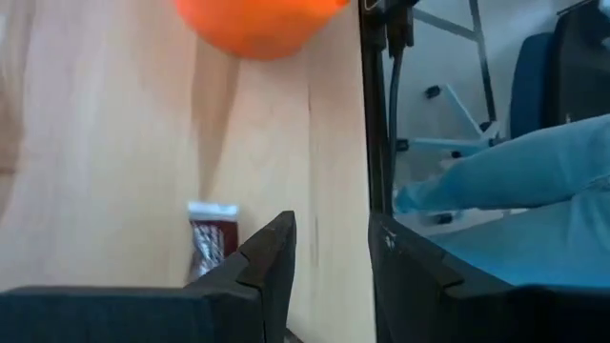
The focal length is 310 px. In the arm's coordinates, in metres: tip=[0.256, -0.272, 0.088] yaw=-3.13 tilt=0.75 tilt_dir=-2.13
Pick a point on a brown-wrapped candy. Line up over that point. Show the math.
Brown-wrapped candy: at (211, 242)
Spot straight below the gripper: (254, 241)
Offset right in the picture: about -0.028 m
Offset up in the picture: about -0.002 m
Picture right, in the arm's axes = (cos(yaw), sin(yaw)) = (cos(-3.13), sin(-3.13)) = (-1.000, -0.012)
Picture up, in the arm's axes = (-sin(yaw), cos(yaw)) = (0.012, -1.000)
Move = offset right * picture right + offset up * picture up = -0.028 * (-1.000, -0.012) + (-0.002) * (0.012, -1.000) = (0.028, 0.002) m
Target = tip + move = (0.256, -0.272) + (0.028, 0.002) = (0.284, -0.270) m
Length of the move = sqrt(0.028^2 + 0.002^2) = 0.028 m
Lined up already (within 0.02 m)? 0.028 >= 0.02, so no
